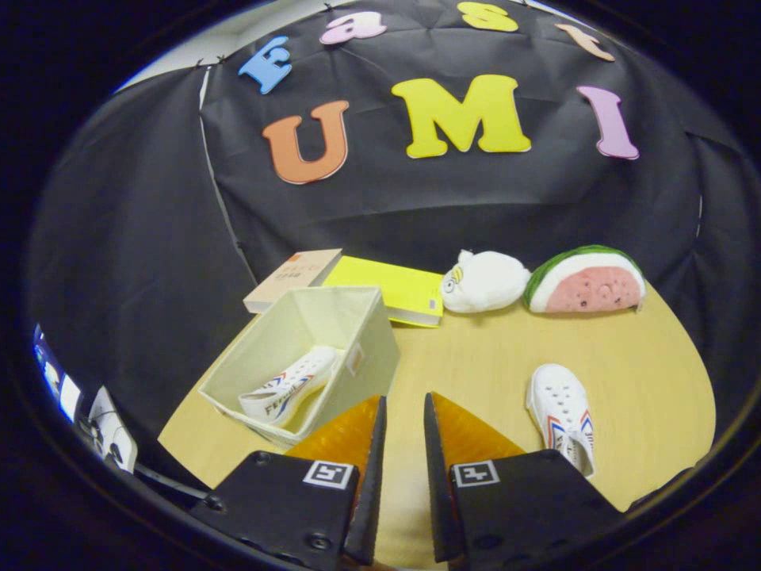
After releasing the yellow book near <392, 287>, which way in the camera image should the wrist move to get to the watermelon-slice plush, right or left?
Answer: right
Scanning the photo from the right edge inward, does the fluffy white plush toy show up later than the tan book near <293, 277>?
Answer: no
If I tell a helper to swap the tan book near <293, 277> with the watermelon-slice plush, in which direction would they carry the tan book near <293, 277> across the image, right or left?
Answer: right
